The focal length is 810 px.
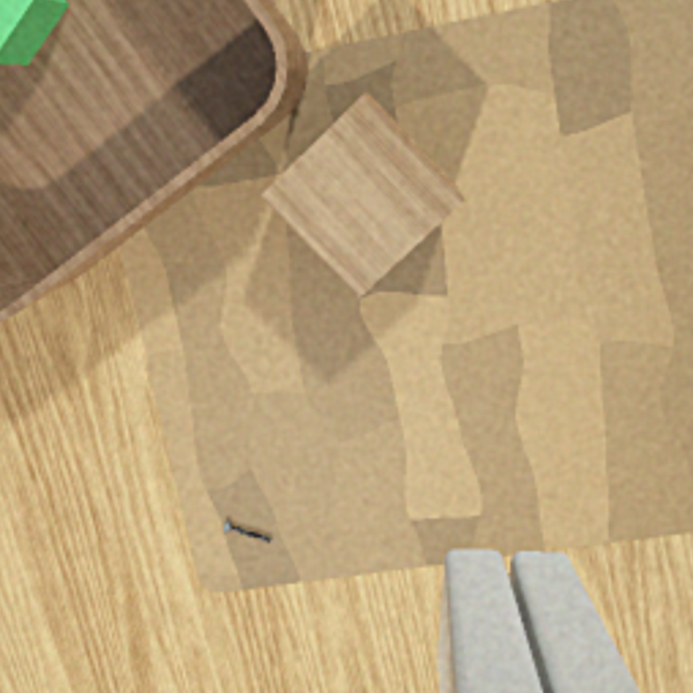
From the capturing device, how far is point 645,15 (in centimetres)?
35.6

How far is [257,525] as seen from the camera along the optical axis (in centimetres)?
45.0

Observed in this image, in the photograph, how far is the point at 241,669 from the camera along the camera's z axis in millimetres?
479

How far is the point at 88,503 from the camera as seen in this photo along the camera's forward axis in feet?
1.491

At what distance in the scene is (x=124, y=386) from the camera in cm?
43.2

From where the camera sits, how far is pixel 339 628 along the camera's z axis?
467mm

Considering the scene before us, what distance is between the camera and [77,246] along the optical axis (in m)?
0.406

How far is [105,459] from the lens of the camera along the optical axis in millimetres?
446
